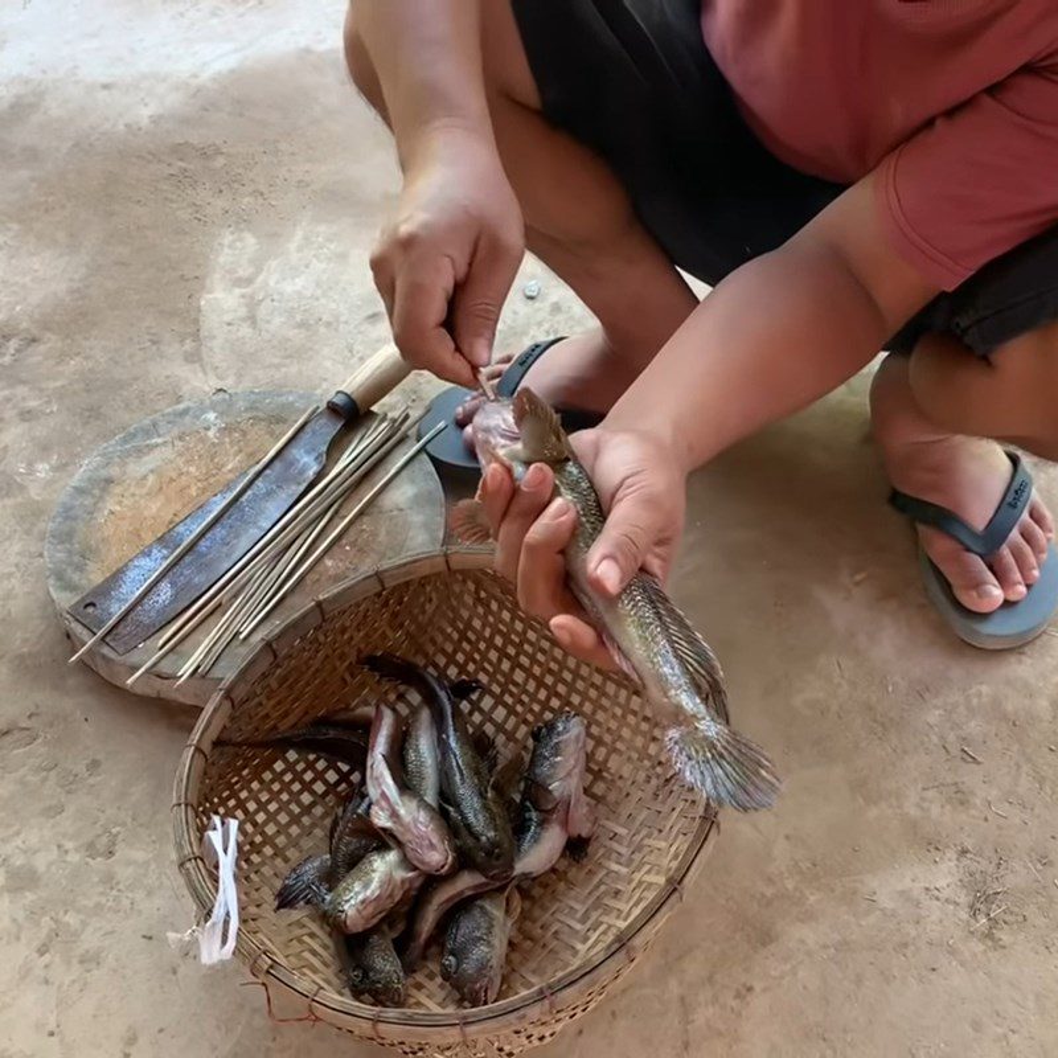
Question: How far away does the wooden stick at x=274, y=541 sit from the point where this was shot (millimetres)? Just the number.
Answer: 1213

Question: How far away does the flip flop at x=507, y=386 sit from the point where this was shot (millimetres)? Just the number.
Answer: 1302

Question: How far away does the bamboo skewer at x=283, y=550 sit from the point where this was shot (millimetres)? Just the number.
Answer: 1215

Question: How far away does the white plastic tag sit from the point where this was shot (millimetres)? Just the number.
Answer: 963

